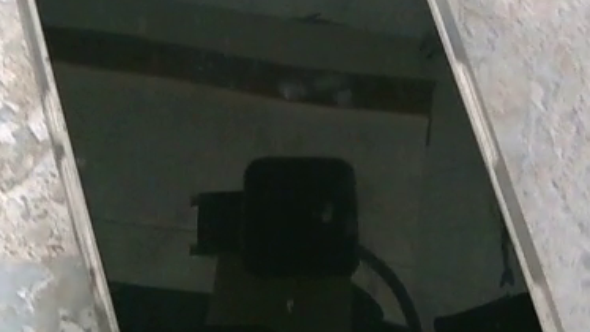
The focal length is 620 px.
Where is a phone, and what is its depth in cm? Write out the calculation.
Pixel: (328, 323)
Edge pixels: (92, 275), (502, 165)
Size in pixels = √((502 − 92)² + (275 − 165)²) = 424 px
Physical size ≈ 7.4 cm
Depth = focal length × physical size / size in pixels = 620 × 7.4 / 424 = 10.8 cm
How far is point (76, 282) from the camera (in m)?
0.116
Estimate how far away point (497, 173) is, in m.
0.109
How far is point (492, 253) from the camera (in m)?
0.106
